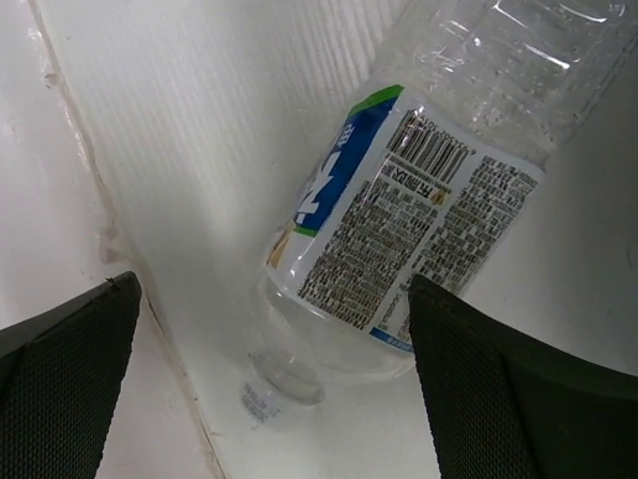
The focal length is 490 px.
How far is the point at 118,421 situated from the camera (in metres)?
0.231

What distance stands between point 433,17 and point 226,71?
3.32 inches

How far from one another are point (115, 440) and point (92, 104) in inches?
6.28

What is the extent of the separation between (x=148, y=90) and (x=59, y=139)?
0.144 ft

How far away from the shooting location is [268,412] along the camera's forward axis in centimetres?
23.1

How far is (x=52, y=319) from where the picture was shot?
0.339 ft

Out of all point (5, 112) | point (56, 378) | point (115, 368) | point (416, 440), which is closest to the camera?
point (56, 378)

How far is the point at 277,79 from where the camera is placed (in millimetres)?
195

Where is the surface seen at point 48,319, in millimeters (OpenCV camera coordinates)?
(-60, 18, 104)

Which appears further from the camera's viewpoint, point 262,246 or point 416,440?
point 416,440

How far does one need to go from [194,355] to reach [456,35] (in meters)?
0.178

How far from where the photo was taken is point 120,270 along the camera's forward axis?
213 mm

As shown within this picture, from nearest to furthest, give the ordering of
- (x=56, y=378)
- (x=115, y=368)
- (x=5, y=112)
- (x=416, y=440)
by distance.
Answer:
(x=56, y=378), (x=115, y=368), (x=5, y=112), (x=416, y=440)

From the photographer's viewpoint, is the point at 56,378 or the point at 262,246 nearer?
the point at 56,378

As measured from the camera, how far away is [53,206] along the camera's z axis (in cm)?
20.6

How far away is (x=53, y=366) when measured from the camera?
9.6 centimetres

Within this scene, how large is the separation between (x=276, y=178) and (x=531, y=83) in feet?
0.355

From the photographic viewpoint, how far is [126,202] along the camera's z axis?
0.680ft

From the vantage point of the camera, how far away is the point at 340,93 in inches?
7.73

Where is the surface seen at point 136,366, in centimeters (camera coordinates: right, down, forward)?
(-8.6, 6.0, 22.4)

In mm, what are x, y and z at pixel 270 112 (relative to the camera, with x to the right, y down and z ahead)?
(-20, -53, 198)

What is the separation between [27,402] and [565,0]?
0.708 feet

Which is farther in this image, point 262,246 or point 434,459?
point 434,459
